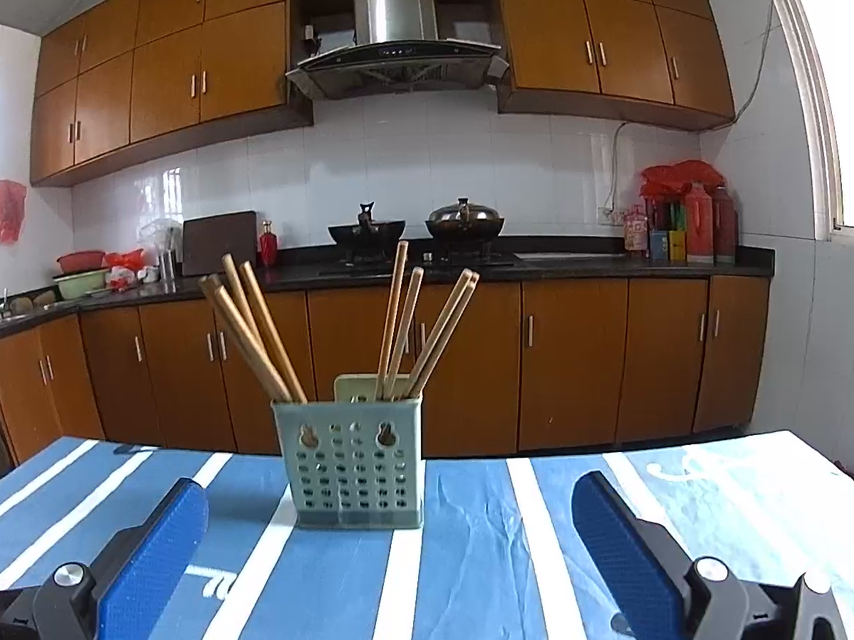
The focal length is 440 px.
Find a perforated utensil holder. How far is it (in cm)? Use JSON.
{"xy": [354, 463], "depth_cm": 38.9}
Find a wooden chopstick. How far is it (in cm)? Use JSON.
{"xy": [401, 344], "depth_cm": 33.3}
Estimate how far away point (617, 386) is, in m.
1.509
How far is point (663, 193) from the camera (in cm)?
164.9
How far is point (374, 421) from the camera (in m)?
0.374
